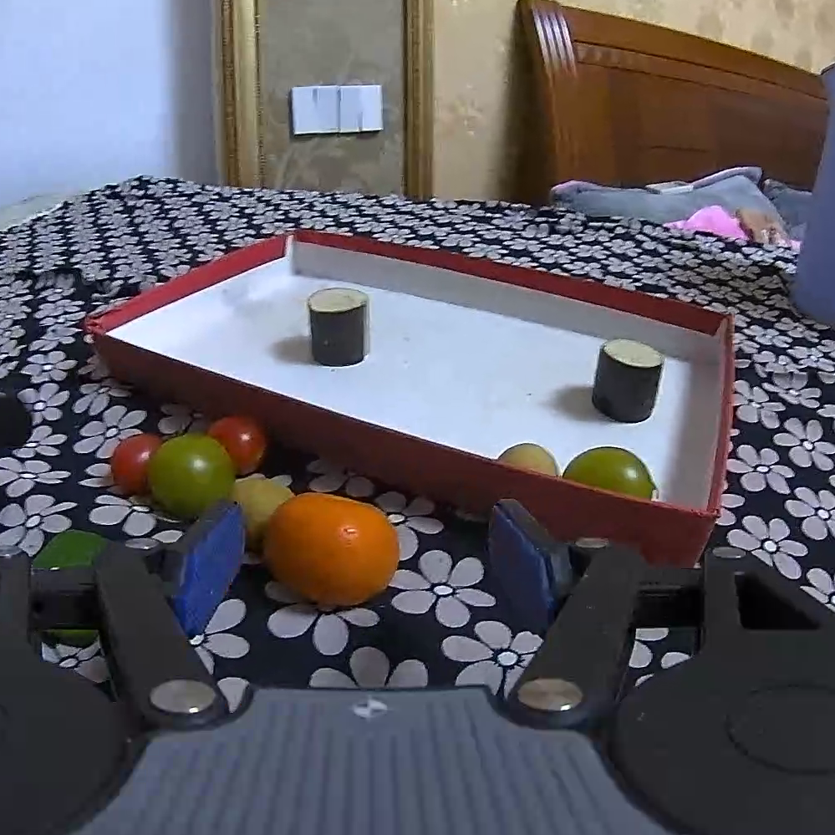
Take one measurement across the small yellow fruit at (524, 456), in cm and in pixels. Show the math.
Actual size ~ 2.0 cm
Endpoints: (503, 452), (556, 462)
Size in the image = sqrt((556 - 503)**2 + (462 - 452)**2) = 54 px
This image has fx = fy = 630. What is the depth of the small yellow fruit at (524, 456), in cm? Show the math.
Distance = focal length * actual size / size in the image = 630 * 2.0 / 54 = 23.3 cm
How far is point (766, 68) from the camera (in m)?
1.380
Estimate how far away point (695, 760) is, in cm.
4.2
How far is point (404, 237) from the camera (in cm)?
58.3
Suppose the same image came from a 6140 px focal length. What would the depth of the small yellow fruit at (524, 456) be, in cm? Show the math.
Distance = focal length * actual size / size in the image = 6140 * 2.0 / 54 = 227.4 cm
